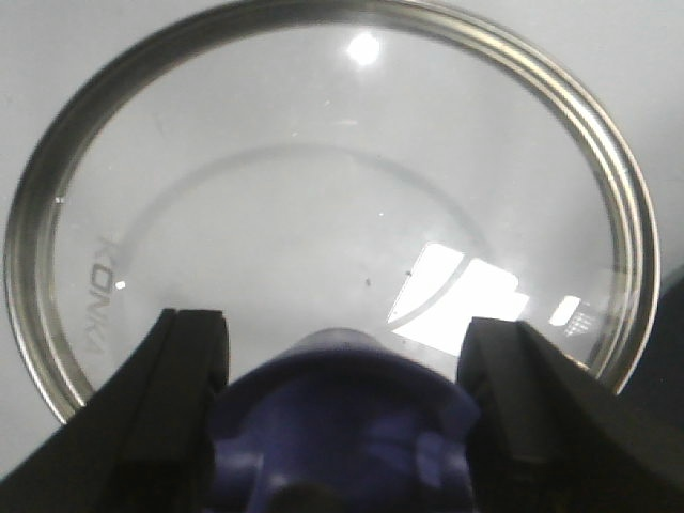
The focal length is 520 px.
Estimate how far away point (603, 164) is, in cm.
19.4
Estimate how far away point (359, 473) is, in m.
0.092
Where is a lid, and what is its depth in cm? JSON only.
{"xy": [381, 168], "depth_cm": 21.2}
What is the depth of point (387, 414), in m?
0.092
